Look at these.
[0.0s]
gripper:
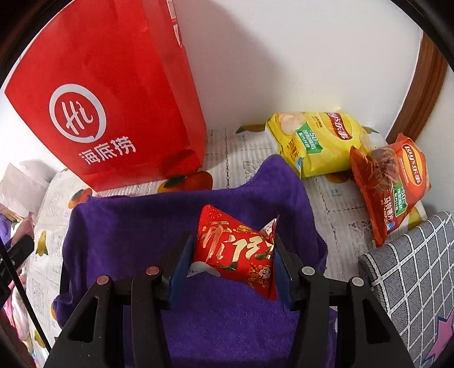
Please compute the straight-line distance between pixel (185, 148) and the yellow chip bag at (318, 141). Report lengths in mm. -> My estimate is 164 millimeters.
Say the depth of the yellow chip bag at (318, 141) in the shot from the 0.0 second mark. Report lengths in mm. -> 192 millimeters, roughly.
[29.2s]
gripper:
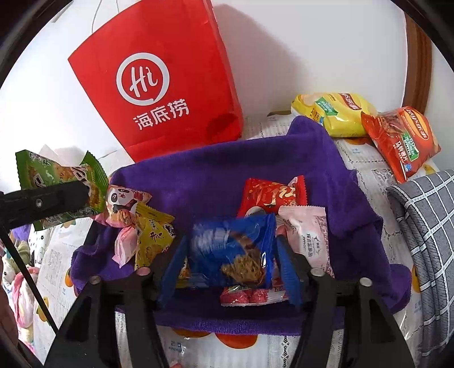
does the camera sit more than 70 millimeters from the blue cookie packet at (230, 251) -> yes
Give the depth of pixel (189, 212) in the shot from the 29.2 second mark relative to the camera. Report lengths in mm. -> 204 millimeters.
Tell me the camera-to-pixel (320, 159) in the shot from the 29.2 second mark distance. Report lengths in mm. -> Close to 187 millimeters.
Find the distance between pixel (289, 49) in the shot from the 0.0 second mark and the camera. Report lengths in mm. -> It's roughly 179 millimeters from the lens.
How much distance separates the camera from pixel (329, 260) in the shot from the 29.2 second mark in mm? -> Looks like 128 millimeters.
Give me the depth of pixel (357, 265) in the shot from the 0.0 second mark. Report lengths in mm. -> The camera is 150 millimeters from pixel (357, 265) in the shot from the 0.0 second mark.
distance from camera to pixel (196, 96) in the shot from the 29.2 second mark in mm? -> Maybe 210 millimeters.
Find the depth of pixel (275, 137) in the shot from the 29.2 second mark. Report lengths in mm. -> Roughly 211 millimeters.
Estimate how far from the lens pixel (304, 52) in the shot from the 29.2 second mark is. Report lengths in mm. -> Pixel (304, 52) in the shot from the 29.2 second mark sits about 231 millimeters away.
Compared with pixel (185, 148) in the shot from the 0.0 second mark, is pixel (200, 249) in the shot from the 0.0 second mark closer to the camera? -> yes
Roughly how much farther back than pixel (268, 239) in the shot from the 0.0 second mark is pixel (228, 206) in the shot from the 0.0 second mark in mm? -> 86 millimeters.
